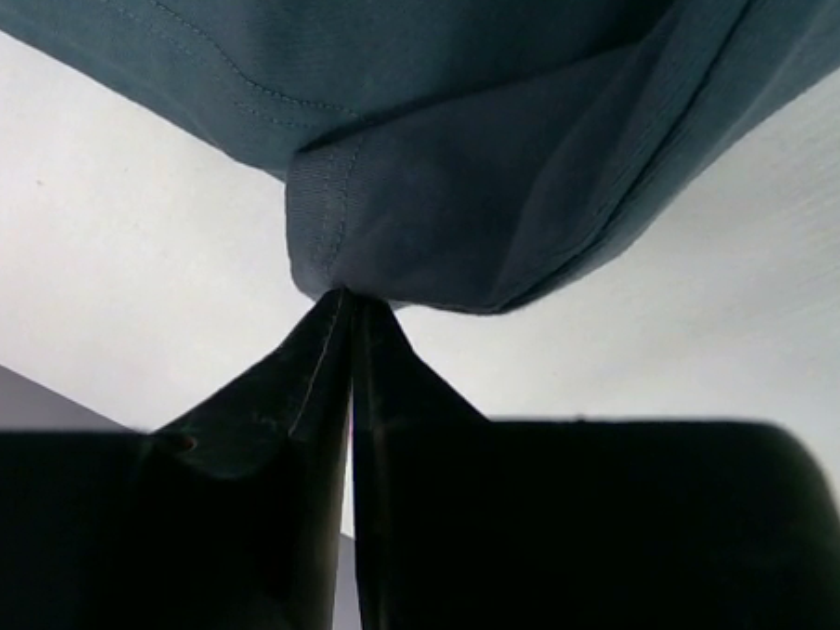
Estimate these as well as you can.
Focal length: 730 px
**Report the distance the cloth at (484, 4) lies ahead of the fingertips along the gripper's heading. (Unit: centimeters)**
3.0 centimeters.

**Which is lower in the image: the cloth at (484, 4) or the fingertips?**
The fingertips.

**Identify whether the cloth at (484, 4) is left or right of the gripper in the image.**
Right.

